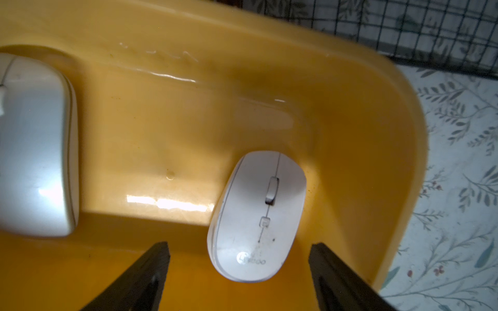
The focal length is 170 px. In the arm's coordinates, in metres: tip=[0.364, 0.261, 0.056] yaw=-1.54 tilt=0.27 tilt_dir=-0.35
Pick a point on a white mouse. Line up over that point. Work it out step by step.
White mouse: pixel (258, 215)
Going straight down, the gripper lands at: (239, 221)
Error right in the picture ≈ 0.014 m
Error up in the picture ≈ 0.003 m
Picture right, in the arm's axes = (cos(yaw), sin(yaw)) = (cos(-1.54), sin(-1.54)) = (0.031, -1.000)
Picture up, in the arm's axes = (-sin(yaw), cos(yaw)) = (1.000, 0.031)
Move = error right × picture right + error up × picture up = 0.014 × (0.031, -1.000) + 0.003 × (1.000, 0.031) = (0.003, -0.014) m
Target = tip + move = (0.364, 0.261) + (0.003, -0.014) = (0.367, 0.247) m
Distance to move = √(0.003² + (-0.014)²) = 0.014 m
Lined up before moving (within 0.02 m)? 0.014 < 0.02, so yes
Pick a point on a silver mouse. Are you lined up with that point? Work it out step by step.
Silver mouse: pixel (35, 148)
Going straight down, the gripper lands at: (239, 221)
Error right in the picture ≈ -0.111 m
Error up in the picture ≈ 0.050 m
Picture right, in the arm's axes = (cos(yaw), sin(yaw)) = (cos(-1.54), sin(-1.54)) = (0.031, -1.000)
Picture up, in the arm's axes = (-sin(yaw), cos(yaw)) = (1.000, 0.031)
Move = error right × picture right + error up × picture up = -0.111 × (0.031, -1.000) + 0.050 × (1.000, 0.031) = (0.047, 0.113) m
Target = tip + move = (0.364, 0.261) + (0.047, 0.113) = (0.411, 0.374) m
Distance to move = √(0.047² + 0.113²) = 0.122 m
Lined up (within 0.02 m)? 0.122 ≥ 0.02, so no
